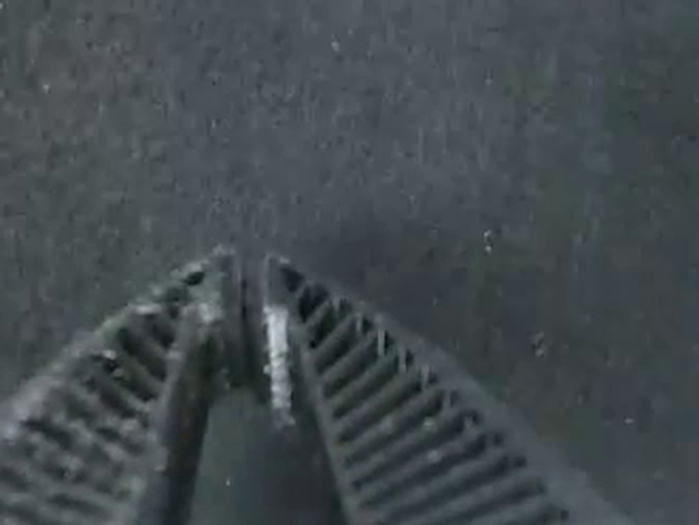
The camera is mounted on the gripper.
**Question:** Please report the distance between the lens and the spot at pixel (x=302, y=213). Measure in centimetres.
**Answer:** 16.6 cm

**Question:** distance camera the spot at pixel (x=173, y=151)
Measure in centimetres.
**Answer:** 15.8 cm

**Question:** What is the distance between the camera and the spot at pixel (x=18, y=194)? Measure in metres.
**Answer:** 0.149 m

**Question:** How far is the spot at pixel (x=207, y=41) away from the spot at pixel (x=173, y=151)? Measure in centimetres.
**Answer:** 2.0 cm

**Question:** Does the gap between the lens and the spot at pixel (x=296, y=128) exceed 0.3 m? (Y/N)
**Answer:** N

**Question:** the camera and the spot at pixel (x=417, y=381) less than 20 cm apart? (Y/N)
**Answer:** Y

